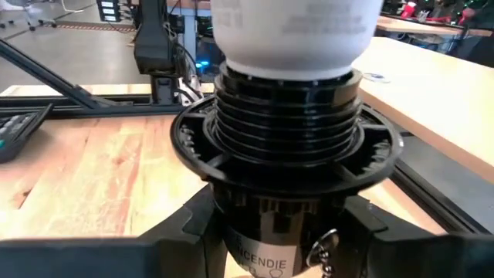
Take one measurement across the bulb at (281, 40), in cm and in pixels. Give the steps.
Actual size ≈ 3.9 cm
Opposite edges: (215, 40), (370, 40)
Apparent size = 370 - 215 = 155 px
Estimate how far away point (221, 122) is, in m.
0.070
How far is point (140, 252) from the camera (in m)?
0.033
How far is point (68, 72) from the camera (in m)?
2.392
